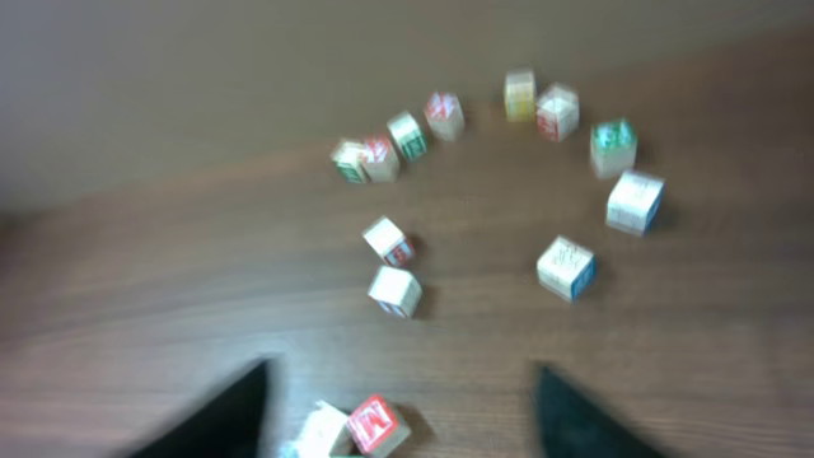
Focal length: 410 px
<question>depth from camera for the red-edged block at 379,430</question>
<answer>Depth: 11.3 in.</answer>
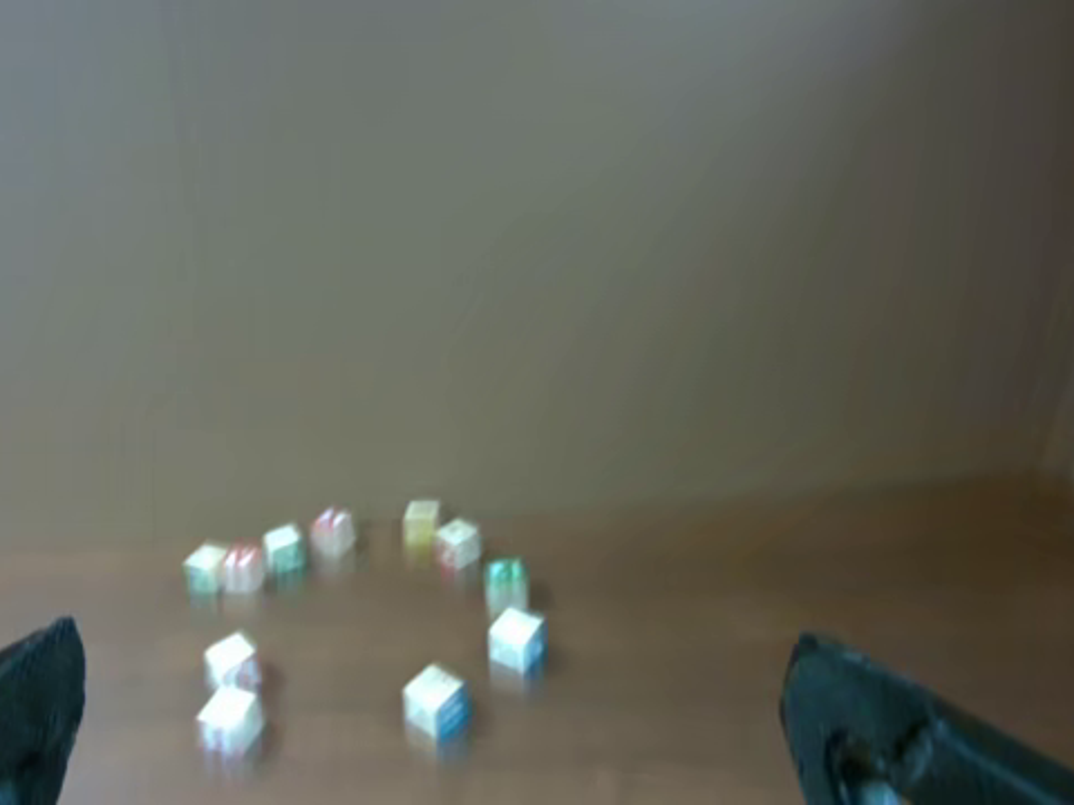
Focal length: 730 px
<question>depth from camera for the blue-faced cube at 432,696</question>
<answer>Depth: 18.7 in.</answer>
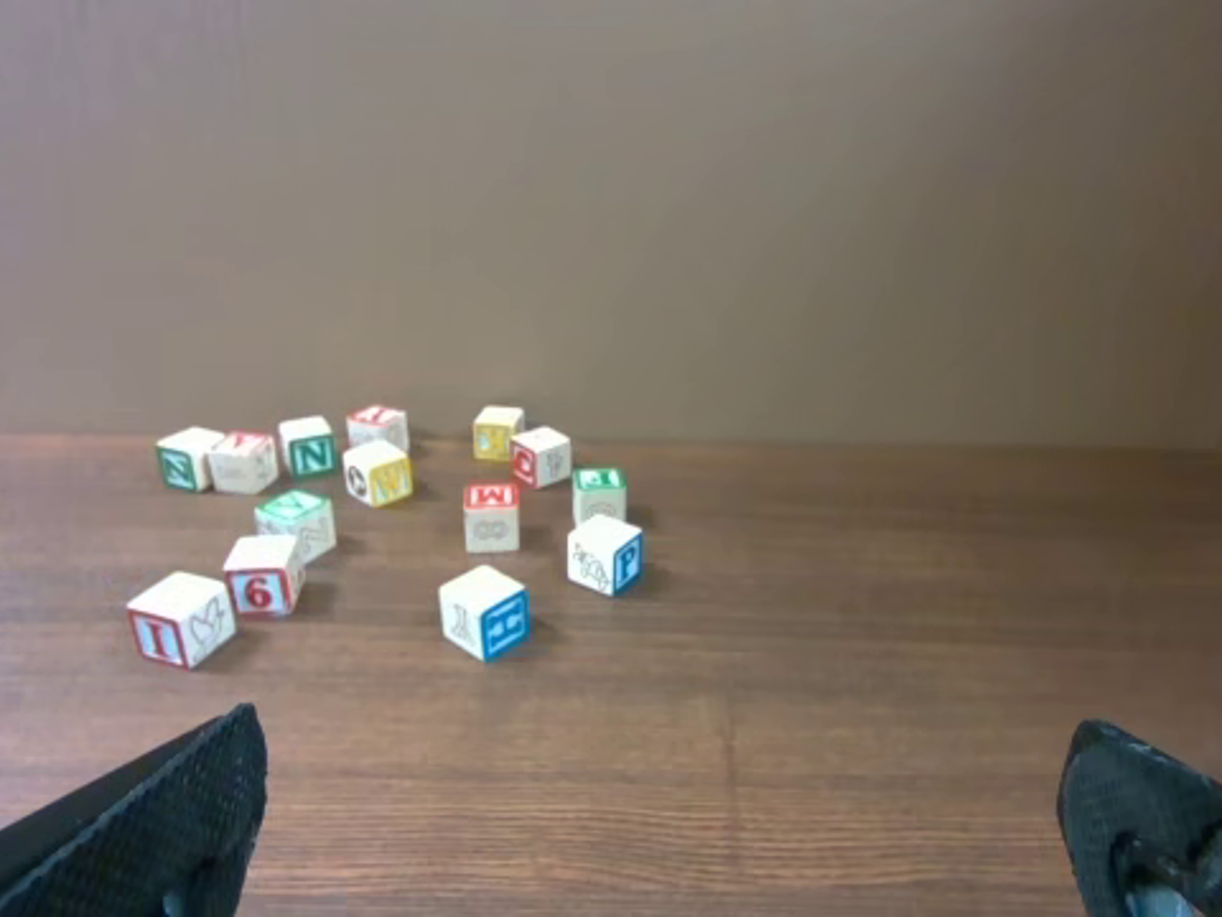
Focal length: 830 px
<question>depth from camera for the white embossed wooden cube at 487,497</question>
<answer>Depth: 19.1 in.</answer>
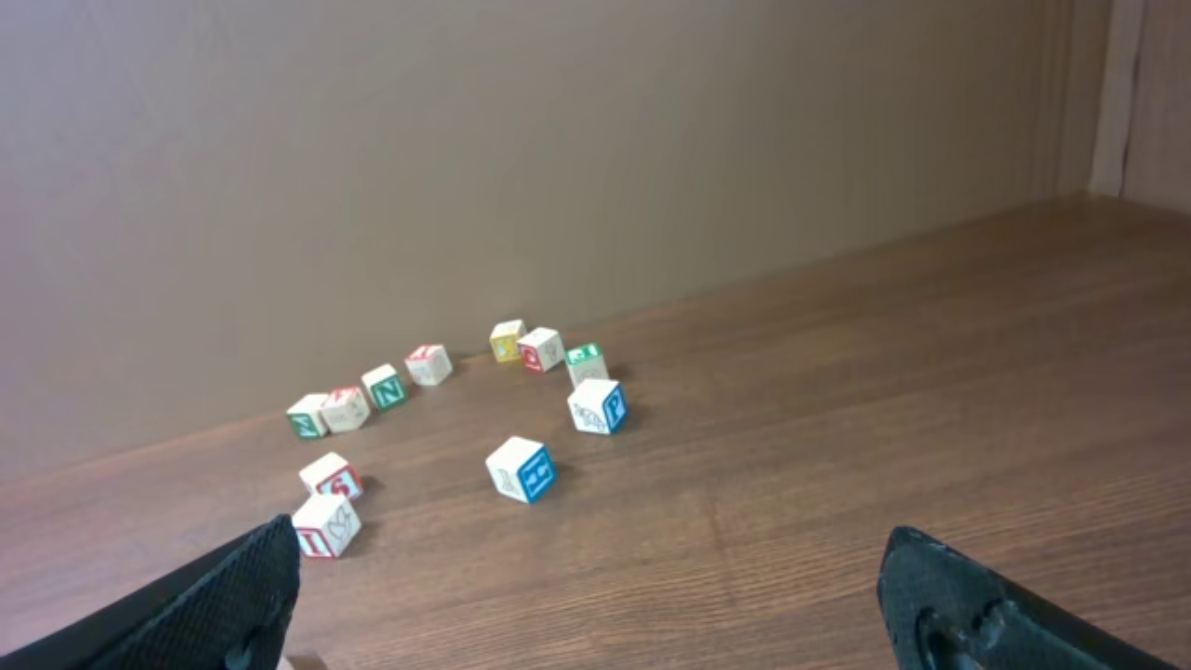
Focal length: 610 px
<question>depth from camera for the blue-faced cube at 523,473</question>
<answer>Depth: 15.5 in.</answer>
